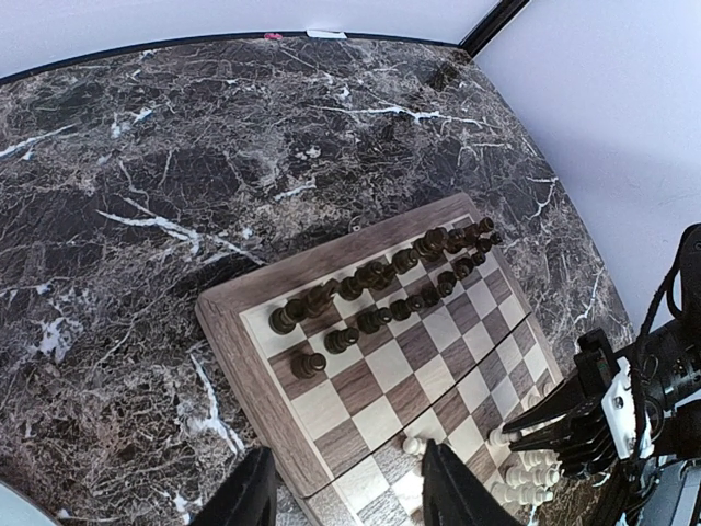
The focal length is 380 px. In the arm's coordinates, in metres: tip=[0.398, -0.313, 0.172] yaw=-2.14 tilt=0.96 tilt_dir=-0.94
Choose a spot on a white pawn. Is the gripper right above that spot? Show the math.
White pawn: pixel (414, 446)
Going straight down, the gripper lands at: (238, 443)
Error right in the image ≈ 0.110 m
Error up in the image ≈ -0.002 m
Image right, in the arm's axes = (cos(yaw), sin(yaw)) = (cos(-2.14), sin(-2.14)) = (-0.539, -0.842)
Image up, in the arm's axes = (-sin(yaw), cos(yaw)) = (0.842, -0.539)
Move = error right * image right + error up * image up = 0.110 * (-0.539, -0.842) + (-0.002) * (0.842, -0.539) = (-0.061, -0.092) m
New position = tip + move = (0.398, -0.313) + (-0.061, -0.092) = (0.337, -0.405) m
Distance to move = sqrt((-0.061)^2 + (-0.092)^2) = 0.110 m
Lined up (within 0.02 m)? 0.110 >= 0.02, so no
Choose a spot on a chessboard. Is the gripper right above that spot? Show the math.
Chessboard: pixel (446, 373)
Going straight down, the gripper lands at: (238, 443)
Error right in the image ≈ 0.152 m
Error up in the image ≈ 0.052 m
Image right, in the arm's axes = (cos(yaw), sin(yaw)) = (cos(-2.14), sin(-2.14)) = (-0.539, -0.842)
Image up, in the arm's axes = (-sin(yaw), cos(yaw)) = (0.842, -0.539)
Move = error right * image right + error up * image up = 0.152 * (-0.539, -0.842) + 0.052 * (0.842, -0.539) = (-0.038, -0.156) m
New position = tip + move = (0.398, -0.313) + (-0.038, -0.156) = (0.360, -0.469) m
Distance to move = sqrt((-0.038)^2 + (-0.156)^2) = 0.161 m
Lined up (within 0.02 m)? 0.161 >= 0.02, so no
